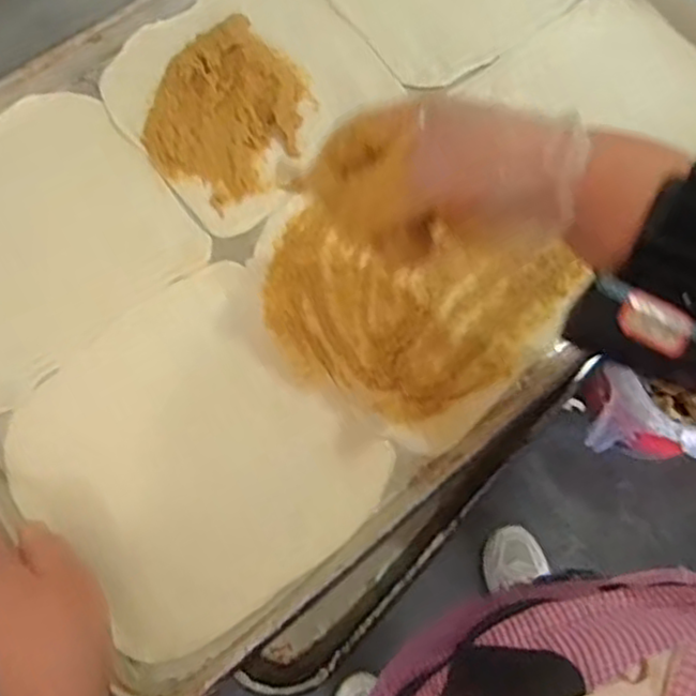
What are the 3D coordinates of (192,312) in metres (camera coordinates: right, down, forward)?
(-0.103, -0.024, 0.472)

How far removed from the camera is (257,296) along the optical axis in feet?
1.560

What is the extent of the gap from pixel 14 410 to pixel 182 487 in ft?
0.375

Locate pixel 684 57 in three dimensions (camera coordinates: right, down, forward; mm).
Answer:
(255, -222, 557)

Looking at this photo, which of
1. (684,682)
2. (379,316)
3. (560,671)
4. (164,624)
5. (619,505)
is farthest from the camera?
(619,505)

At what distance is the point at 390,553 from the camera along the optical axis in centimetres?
45.9

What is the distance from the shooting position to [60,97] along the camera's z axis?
0.511 m

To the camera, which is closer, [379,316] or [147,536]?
[147,536]

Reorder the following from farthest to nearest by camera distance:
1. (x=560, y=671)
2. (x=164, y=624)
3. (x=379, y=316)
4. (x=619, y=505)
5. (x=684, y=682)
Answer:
(x=619, y=505) > (x=379, y=316) > (x=164, y=624) > (x=560, y=671) > (x=684, y=682)

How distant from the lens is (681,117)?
0.546m

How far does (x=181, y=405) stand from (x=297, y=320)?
9.0 cm

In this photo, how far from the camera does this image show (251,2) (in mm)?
550

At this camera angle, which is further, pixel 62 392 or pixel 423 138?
pixel 62 392

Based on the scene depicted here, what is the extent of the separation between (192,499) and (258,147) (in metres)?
0.245

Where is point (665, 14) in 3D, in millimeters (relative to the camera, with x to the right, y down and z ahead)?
(245, -259, 564)

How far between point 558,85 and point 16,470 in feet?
1.524

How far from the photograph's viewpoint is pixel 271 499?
17.26 inches

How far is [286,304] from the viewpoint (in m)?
0.474

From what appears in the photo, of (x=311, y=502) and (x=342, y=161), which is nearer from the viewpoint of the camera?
(x=342, y=161)

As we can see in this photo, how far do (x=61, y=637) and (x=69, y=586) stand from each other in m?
0.026

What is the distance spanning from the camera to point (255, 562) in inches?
16.91

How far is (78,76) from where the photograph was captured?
1.707 ft

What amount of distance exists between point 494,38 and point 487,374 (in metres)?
0.271
